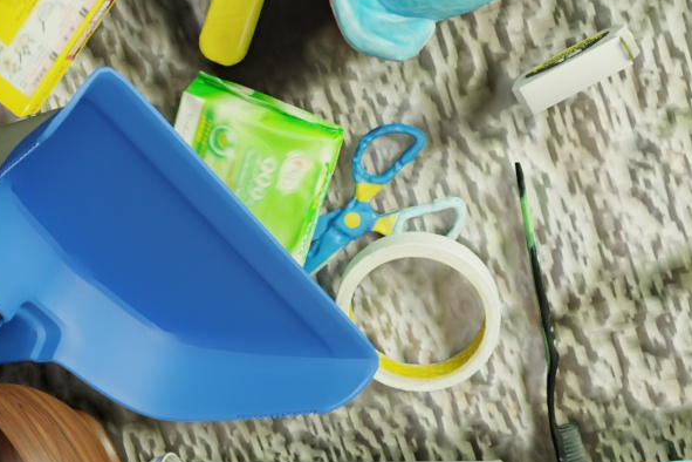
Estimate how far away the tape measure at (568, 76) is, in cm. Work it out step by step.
Edges: (518, 99), (634, 38)
Actual size ≈ 6.8 cm
Apparent size = √((634 - 518)² + (99 - 38)²) = 131 px
Focal length ≈ 1070 px
Distance from the camera = focal length × actual size / apparent size = 1070 × 6.8 / 131 = 55.5 cm
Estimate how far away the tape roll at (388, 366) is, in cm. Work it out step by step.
Edges: (335, 302), (500, 302)
Actual size ≈ 9.5 cm
Apparent size = 500 - 335 = 165 px
Distance from the camera = focal length × actual size / apparent size = 1070 × 9.5 / 165 = 61.6 cm
